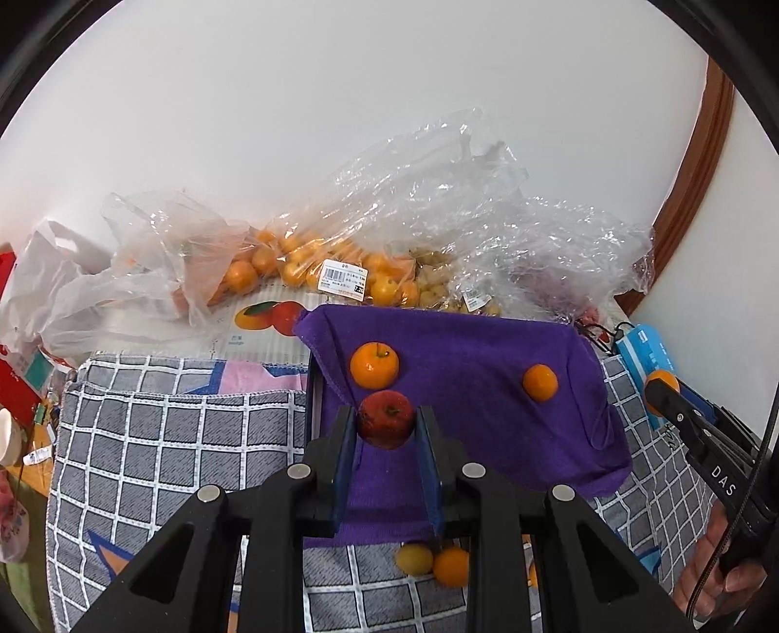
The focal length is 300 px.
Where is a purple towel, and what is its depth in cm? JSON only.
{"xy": [463, 365], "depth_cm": 31.0}
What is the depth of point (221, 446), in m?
0.212
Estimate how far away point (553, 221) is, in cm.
27.0
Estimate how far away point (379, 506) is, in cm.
20.6
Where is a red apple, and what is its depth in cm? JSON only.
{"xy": [385, 416], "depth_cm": 10.9}
